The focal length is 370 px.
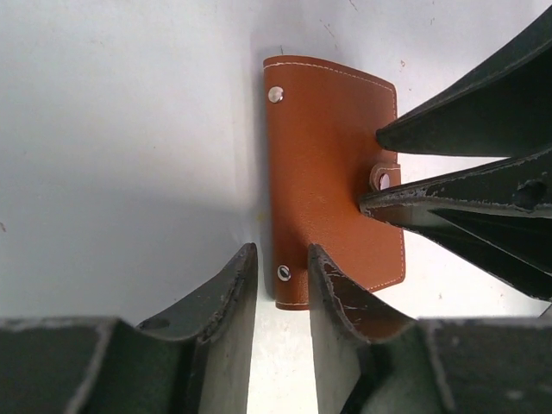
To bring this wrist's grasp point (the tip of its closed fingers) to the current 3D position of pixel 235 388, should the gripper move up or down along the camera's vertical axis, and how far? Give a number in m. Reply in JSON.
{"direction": "down", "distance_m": 0.024}

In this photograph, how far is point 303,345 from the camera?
0.571 ft

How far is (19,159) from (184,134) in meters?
0.052

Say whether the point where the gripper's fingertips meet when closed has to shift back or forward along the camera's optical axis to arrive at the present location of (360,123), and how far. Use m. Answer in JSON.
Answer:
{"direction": "forward", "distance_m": 0.022}

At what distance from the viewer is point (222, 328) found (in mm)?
71

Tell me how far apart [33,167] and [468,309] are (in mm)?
302

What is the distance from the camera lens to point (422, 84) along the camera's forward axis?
0.251 m

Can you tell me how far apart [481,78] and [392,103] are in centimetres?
6.0

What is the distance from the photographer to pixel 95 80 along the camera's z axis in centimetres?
11.9

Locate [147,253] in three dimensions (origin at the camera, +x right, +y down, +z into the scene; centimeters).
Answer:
(-4.4, 1.6, 12.8)

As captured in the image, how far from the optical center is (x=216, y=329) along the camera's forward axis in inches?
2.68

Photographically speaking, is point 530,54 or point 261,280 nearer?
point 530,54

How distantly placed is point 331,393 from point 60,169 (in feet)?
0.322

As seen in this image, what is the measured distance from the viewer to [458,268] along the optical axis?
0.279m

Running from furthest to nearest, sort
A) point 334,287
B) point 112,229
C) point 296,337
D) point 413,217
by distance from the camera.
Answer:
point 296,337 > point 413,217 > point 112,229 > point 334,287

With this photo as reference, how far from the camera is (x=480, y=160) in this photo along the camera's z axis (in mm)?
281

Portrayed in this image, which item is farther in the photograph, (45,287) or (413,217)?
(413,217)

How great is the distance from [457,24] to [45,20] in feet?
0.965

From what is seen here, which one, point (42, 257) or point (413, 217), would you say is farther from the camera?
point (413, 217)

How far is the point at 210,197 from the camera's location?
0.145m

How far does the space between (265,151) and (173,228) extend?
5.3 centimetres

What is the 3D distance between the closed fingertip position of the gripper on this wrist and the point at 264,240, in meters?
0.014

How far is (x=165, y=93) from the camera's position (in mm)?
134

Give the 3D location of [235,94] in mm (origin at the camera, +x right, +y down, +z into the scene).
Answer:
(-17, -46, 154)

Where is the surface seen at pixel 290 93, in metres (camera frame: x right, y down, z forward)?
(0.006, -0.047, 0.152)

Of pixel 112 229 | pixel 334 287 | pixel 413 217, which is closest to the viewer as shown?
pixel 334 287

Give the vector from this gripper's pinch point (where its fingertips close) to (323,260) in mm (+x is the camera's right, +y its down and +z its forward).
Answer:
(13, -1, -28)
